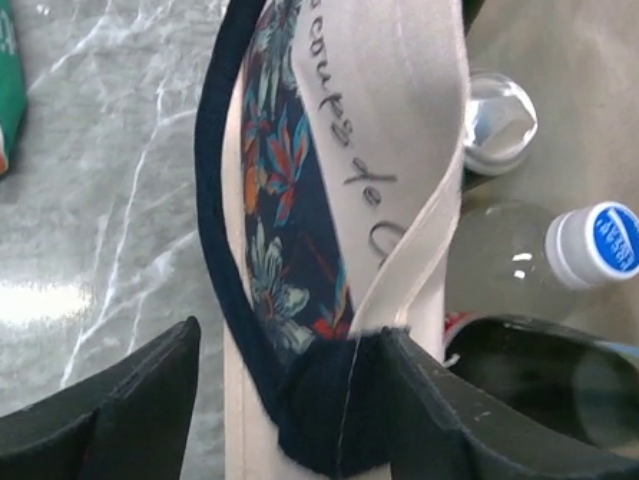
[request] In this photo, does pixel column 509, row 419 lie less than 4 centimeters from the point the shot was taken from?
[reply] Nope.
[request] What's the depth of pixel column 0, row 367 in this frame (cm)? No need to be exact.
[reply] I'd estimate 31 centimeters.
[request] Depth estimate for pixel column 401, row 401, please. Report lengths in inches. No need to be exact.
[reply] Roughly 4 inches from the viewpoint.
